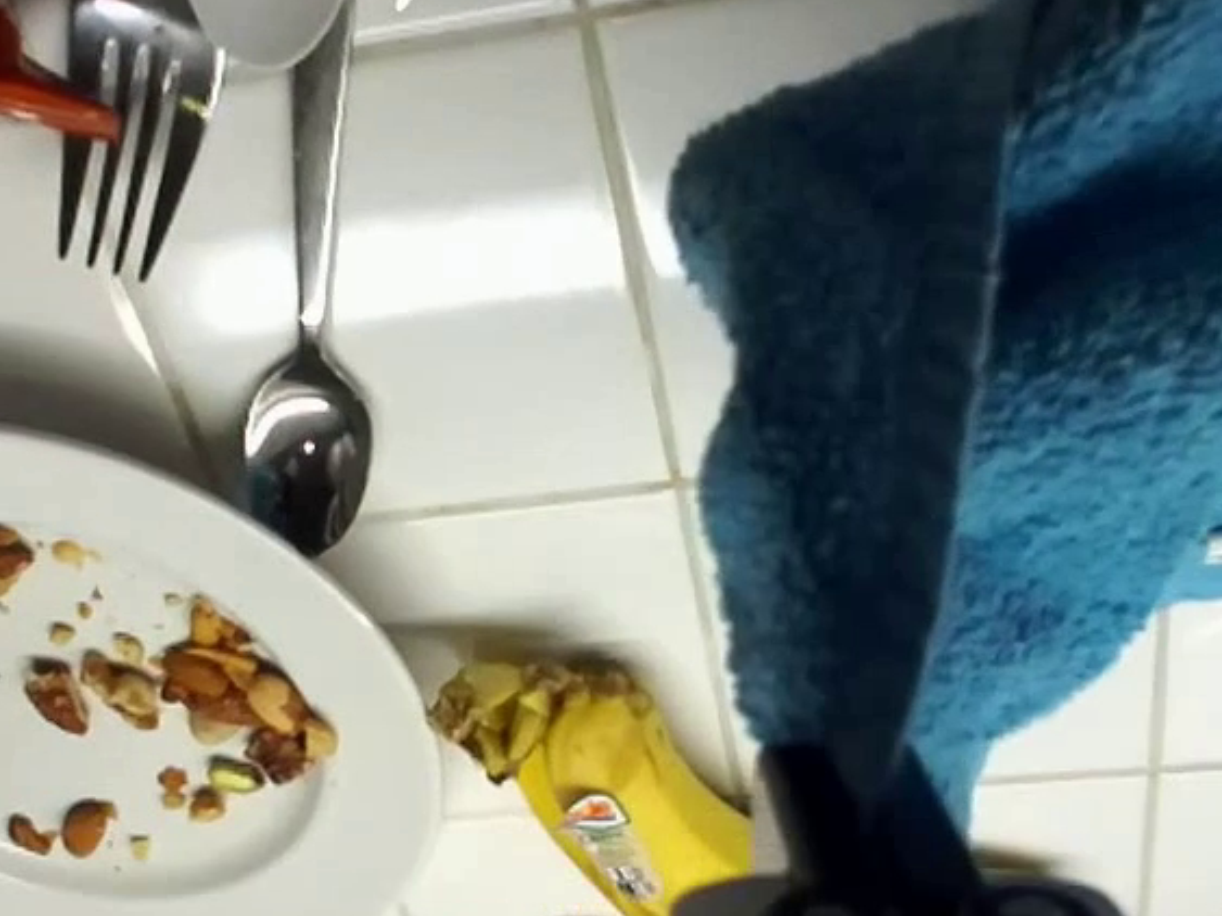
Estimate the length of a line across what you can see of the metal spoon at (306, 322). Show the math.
Real span ≈ 11.1 cm
Edge pixels: (306, 59), (306, 552)
Span in pixels = 552 − 59 = 493 px
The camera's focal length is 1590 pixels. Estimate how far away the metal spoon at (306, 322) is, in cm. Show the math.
Depth = focal length × real span / span in pixels = 1590 × 11.1 / 493 = 35.8 cm
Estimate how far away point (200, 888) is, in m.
0.471
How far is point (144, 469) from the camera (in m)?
0.359
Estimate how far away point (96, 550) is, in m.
0.391
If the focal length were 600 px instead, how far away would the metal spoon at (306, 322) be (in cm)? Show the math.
Depth = focal length × real span / span in pixels = 600 × 11.1 / 493 = 13.5 cm
